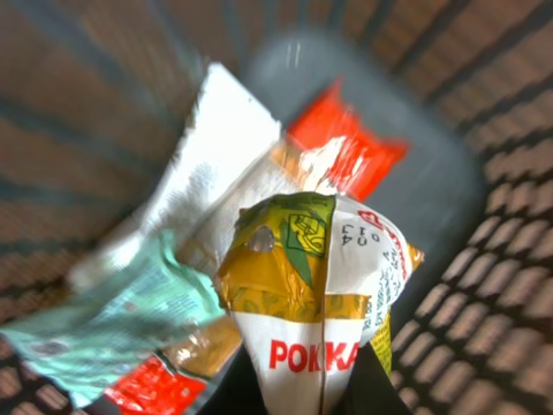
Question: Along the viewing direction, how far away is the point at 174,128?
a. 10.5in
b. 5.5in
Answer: a.

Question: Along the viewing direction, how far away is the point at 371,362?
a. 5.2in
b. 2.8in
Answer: b.

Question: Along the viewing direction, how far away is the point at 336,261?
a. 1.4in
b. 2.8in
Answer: b.

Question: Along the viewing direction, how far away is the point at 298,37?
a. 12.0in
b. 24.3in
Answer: a.

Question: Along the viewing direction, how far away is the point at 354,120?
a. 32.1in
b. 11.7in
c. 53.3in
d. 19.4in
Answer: b.

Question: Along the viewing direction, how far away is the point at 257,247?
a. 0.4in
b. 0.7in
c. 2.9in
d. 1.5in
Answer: c.

